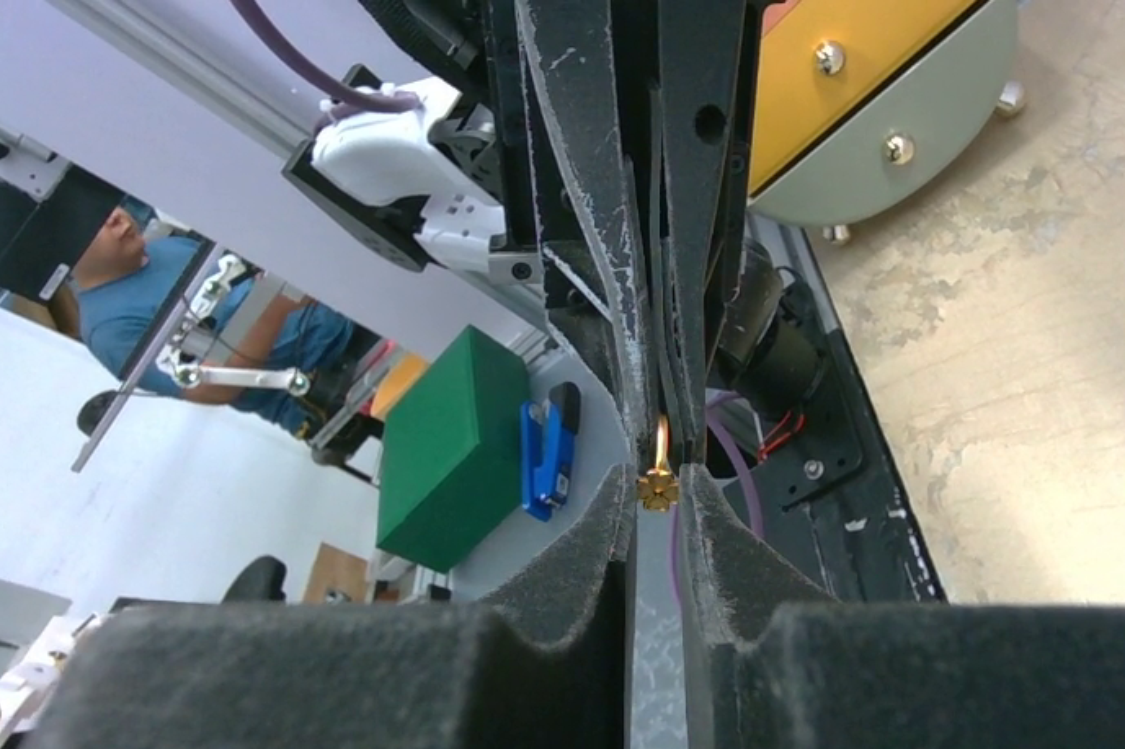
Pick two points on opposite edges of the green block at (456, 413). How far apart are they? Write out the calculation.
Actual size ≈ 28.2 cm
Edge pixels: (440, 572), (466, 327)
Size in the image = sqrt((466 - 440)^2 + (572 - 327)^2) = 246 px
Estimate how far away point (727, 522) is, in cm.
10.7
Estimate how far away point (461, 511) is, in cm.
73.3
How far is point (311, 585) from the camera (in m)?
2.409
